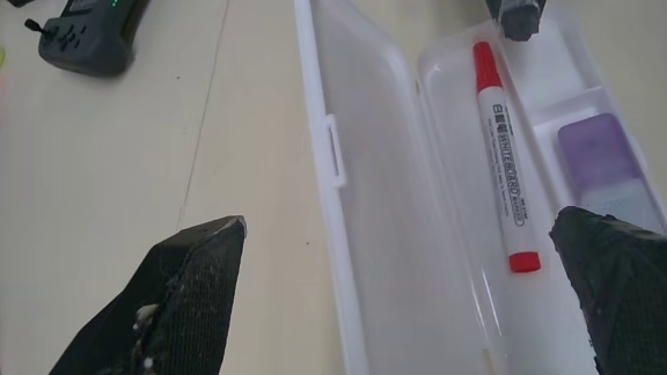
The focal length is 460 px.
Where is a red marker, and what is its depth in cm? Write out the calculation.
Position in the image: (520, 242)
Opposite edges: (489, 160), (517, 154)
Apparent span = √((517 - 489)² + (160 - 154)²) = 29 px
Physical span ≈ 1.4 cm
Depth = focal length × physical span / apparent span = 460 × 1.4 / 29 = 22.2 cm
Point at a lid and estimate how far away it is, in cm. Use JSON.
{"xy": [366, 153], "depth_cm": 18.6}
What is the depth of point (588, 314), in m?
0.087
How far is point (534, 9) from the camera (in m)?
0.199
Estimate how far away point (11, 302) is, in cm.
36.1
